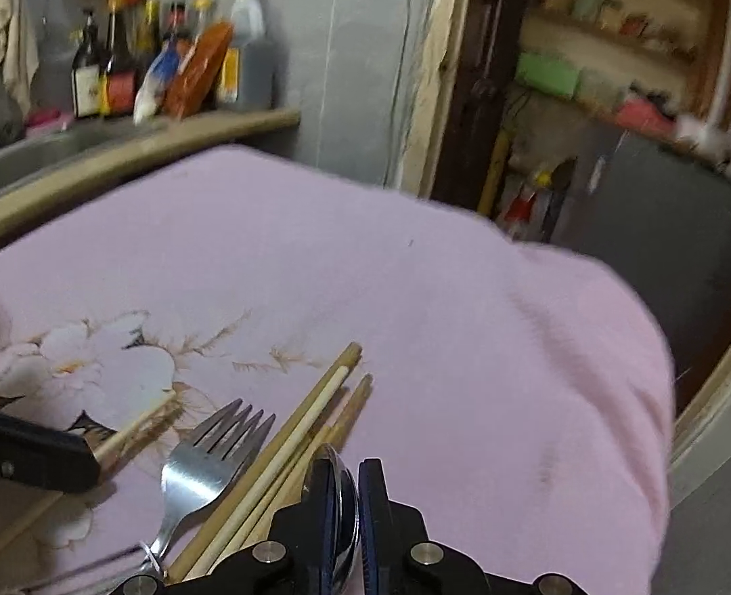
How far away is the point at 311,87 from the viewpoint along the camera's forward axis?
694 millimetres

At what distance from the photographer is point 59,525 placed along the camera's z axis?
0.354ft

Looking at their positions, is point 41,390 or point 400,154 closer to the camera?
point 41,390

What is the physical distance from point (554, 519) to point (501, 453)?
0.038 m

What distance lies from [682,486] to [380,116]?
98.2 cm

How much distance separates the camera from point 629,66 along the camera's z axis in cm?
133.7

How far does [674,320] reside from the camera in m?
0.891

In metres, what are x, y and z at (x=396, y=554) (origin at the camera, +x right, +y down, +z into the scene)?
(0.007, 0.052, 0.074)

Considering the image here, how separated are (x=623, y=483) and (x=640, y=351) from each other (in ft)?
0.335

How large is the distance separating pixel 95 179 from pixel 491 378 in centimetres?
46.9

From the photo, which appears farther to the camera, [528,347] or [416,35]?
[416,35]

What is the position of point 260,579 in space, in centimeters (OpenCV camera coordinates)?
(-1.9, 5.2, 6.3)

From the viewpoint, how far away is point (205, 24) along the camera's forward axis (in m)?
0.684

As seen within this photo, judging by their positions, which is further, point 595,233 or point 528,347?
point 595,233

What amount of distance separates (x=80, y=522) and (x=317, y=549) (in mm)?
109

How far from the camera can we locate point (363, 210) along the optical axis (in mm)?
340

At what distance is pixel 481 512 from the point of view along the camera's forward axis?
140 millimetres

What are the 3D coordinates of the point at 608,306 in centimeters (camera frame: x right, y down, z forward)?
(16.8, 0.0, 25.4)

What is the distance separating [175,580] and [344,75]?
738mm

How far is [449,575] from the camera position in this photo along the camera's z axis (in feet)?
0.217

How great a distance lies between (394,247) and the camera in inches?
11.62

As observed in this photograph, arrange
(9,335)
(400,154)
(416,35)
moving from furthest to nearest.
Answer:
(400,154)
(416,35)
(9,335)

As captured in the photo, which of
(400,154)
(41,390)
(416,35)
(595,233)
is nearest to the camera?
(41,390)
